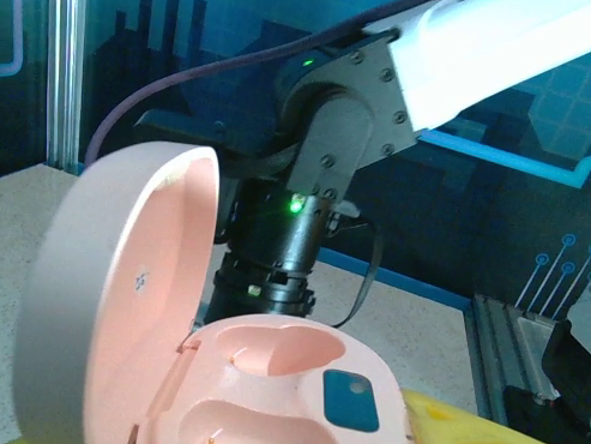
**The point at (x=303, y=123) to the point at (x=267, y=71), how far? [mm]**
Looks like 484 mm.

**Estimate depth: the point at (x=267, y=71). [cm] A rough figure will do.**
It's about 69 cm away.

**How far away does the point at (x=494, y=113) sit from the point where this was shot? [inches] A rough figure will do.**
Around 25 in.

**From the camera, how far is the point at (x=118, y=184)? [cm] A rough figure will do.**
Maybe 5 cm.

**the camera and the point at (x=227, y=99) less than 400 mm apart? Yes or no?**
no

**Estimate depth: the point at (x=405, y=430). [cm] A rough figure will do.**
7 cm or so.

